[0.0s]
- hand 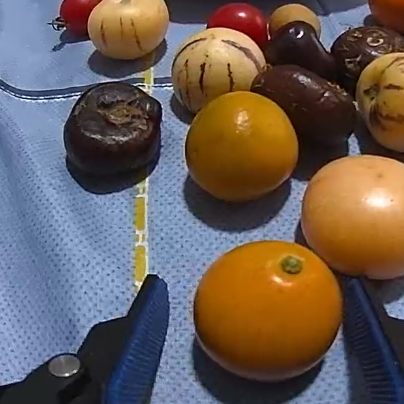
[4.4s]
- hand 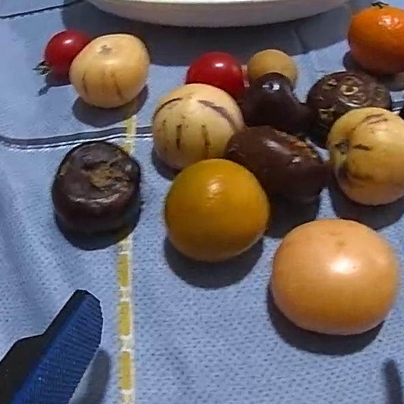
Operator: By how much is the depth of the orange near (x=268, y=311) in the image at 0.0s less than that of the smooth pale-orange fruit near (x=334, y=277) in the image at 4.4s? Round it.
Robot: 4 cm
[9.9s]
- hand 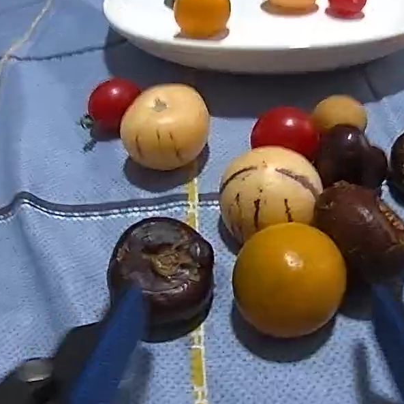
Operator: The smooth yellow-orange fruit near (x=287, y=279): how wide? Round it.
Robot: about 4 cm
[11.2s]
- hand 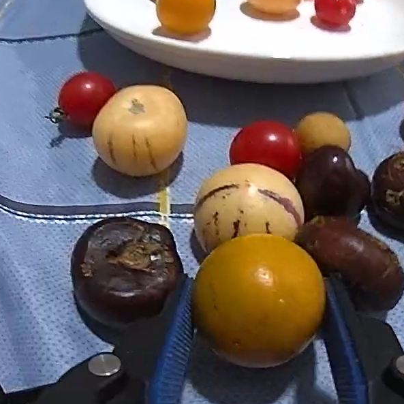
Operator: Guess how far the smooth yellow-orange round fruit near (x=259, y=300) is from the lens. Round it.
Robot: about 10 cm
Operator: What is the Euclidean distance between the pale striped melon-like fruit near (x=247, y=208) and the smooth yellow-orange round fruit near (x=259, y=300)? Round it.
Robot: about 4 cm
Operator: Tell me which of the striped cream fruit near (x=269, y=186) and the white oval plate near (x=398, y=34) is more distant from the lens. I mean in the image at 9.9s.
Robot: the white oval plate
